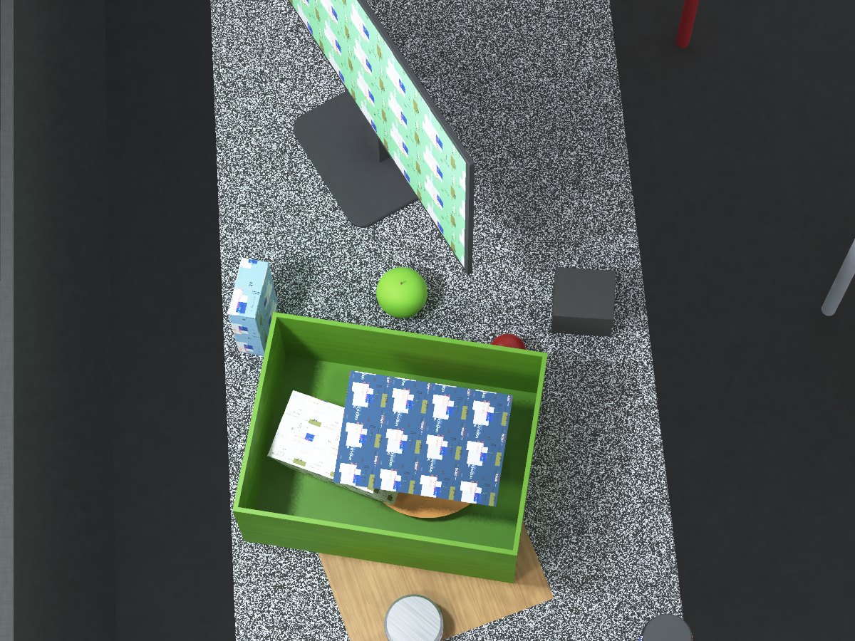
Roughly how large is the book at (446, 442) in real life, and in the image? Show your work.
Physical span ≈ 23.3 cm
Edges: (341, 426), (504, 451)
Span in pixels = √((504 − 341)² + (451 − 426)²) = 165 px
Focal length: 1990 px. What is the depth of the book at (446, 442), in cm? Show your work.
Distance from the camera = focal length × physical span / span in pixels = 1990 × 23.3 / 165 = 281.0 cm
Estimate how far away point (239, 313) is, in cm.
287.8
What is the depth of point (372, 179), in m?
3.12
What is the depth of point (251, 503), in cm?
289.6
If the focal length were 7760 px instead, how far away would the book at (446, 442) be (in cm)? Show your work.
Distance from the camera = focal length × physical span / span in pixels = 7760 × 23.3 / 165 = 1095.8 cm
